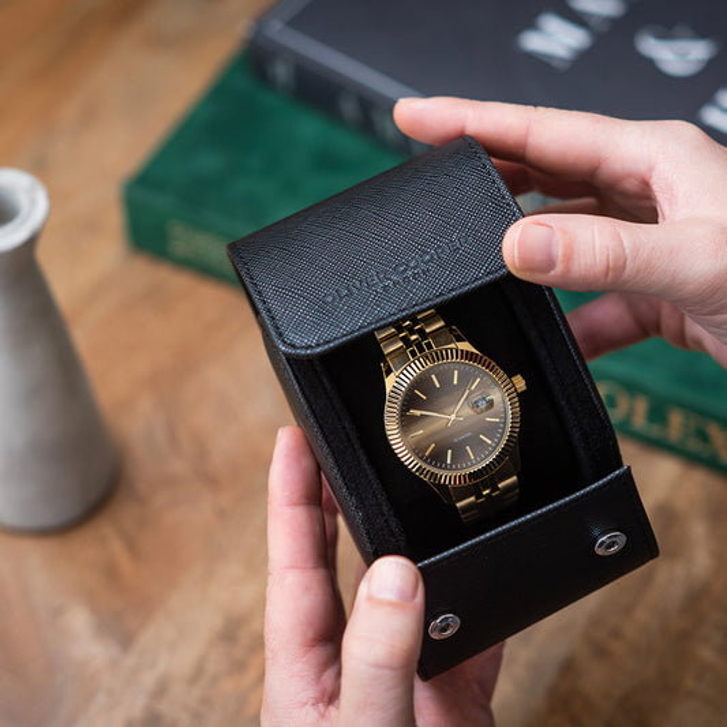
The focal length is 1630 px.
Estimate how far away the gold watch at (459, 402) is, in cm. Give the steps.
Edges: (461, 333), (462, 520)
Real size ≈ 5.2 cm
Apparent size = sqrt((462 - 461)^2 + (520 - 333)^2) = 187 px
Distance = focal length * real size / apparent size = 1630 * 5.2 / 187 = 45.3 cm
